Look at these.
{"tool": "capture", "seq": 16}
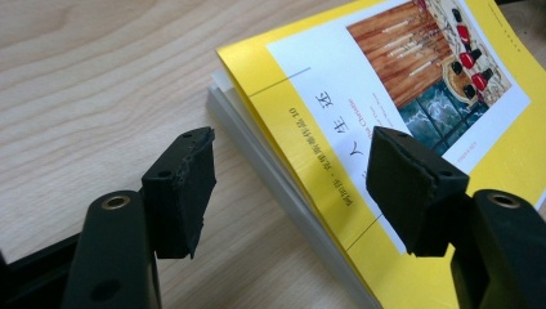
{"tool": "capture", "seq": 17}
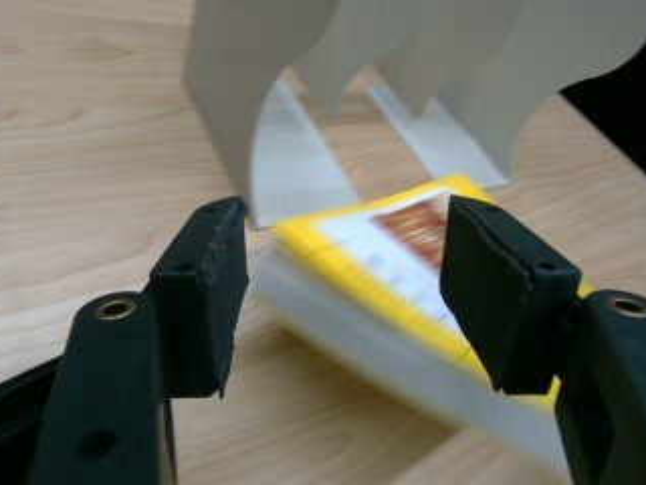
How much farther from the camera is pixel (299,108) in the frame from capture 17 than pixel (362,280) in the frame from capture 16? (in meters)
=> 0.231 metres
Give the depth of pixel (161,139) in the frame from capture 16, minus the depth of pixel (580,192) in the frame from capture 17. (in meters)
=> -0.313 metres
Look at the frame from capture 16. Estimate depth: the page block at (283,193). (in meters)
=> 0.121 metres
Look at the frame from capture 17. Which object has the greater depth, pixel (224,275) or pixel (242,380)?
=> pixel (242,380)
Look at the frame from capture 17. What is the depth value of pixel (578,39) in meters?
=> 0.331 metres
